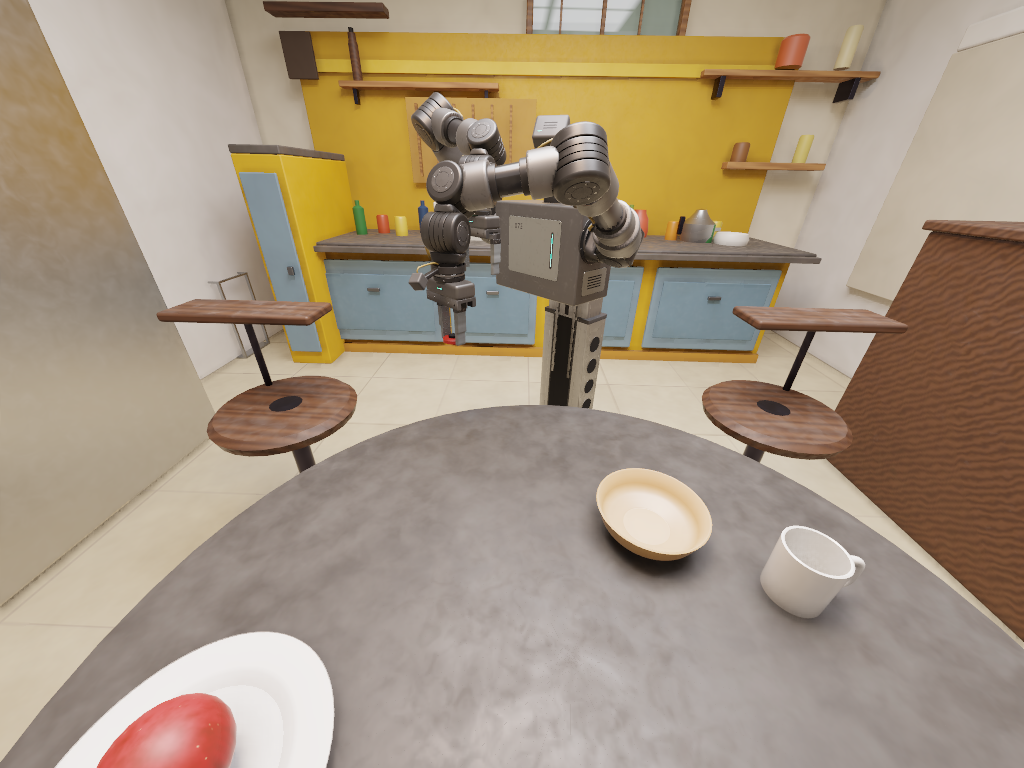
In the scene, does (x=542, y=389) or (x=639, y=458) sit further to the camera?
(x=542, y=389)

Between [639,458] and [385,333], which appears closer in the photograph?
[639,458]

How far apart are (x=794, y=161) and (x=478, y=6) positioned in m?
2.802

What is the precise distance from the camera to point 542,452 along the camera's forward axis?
31.50 inches

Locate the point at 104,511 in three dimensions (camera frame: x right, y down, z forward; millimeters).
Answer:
(-1764, 552, 1580)

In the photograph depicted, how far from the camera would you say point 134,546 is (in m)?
1.493

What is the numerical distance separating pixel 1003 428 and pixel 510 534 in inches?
73.95

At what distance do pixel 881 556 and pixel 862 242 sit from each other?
11.054ft

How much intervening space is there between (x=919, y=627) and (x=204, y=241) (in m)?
3.829

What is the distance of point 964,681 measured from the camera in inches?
17.39

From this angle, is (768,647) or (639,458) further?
(639,458)

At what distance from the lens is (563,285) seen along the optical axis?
3.554 feet

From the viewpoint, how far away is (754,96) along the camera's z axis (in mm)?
2882

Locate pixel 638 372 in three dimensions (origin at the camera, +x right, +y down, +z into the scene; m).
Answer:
(1.019, -0.093, 2.942)

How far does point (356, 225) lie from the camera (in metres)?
3.053

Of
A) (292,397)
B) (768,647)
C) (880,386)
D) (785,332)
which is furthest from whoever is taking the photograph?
(785,332)

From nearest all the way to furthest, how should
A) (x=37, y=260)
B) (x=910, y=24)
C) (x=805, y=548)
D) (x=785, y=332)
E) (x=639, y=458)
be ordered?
(x=805, y=548) < (x=639, y=458) < (x=37, y=260) < (x=910, y=24) < (x=785, y=332)

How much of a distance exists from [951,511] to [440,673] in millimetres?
2087

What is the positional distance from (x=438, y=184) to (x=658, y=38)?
3.291 metres

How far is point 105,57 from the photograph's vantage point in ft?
6.643

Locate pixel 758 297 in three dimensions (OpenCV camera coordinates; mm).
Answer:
(1903, -668, 2818)

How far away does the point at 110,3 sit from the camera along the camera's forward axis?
204.1cm

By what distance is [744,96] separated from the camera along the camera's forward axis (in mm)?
2884
